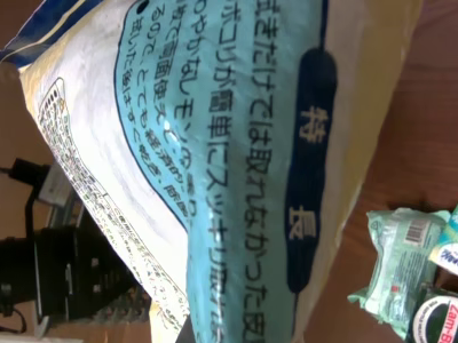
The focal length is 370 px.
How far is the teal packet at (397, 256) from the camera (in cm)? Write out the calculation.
Real size: about 11.0 cm
Edges: (381, 321), (410, 209)
Apparent size = sqrt((410 - 381)^2 + (321 - 209)^2) = 116 px
Distance from the camera = focal length * real size / apparent size = 370 * 11.0 / 116 = 35.1 cm
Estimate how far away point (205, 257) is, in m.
0.07
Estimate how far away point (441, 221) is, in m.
0.33
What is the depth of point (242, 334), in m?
0.06
